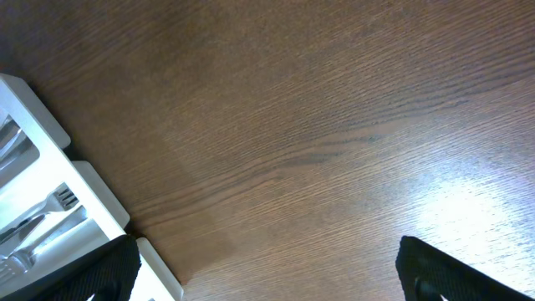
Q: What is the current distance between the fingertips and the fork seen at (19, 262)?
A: about 39.9 cm
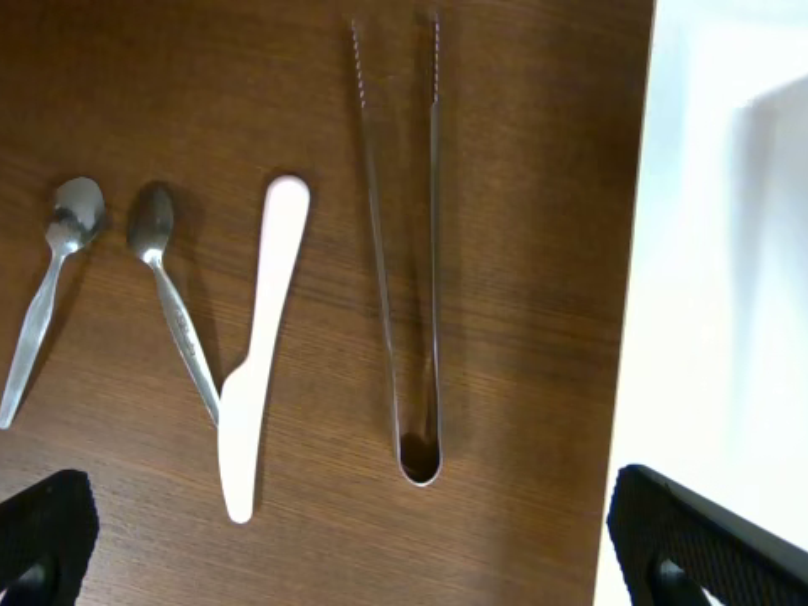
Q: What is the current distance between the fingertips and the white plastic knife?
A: about 19.0 cm
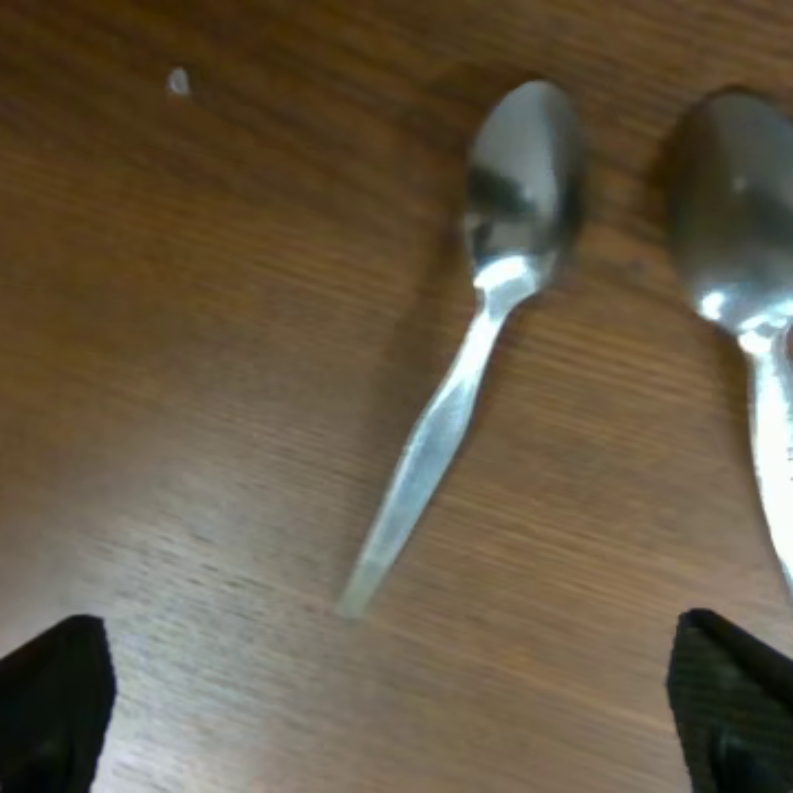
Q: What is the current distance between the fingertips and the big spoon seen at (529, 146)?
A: about 9.8 cm
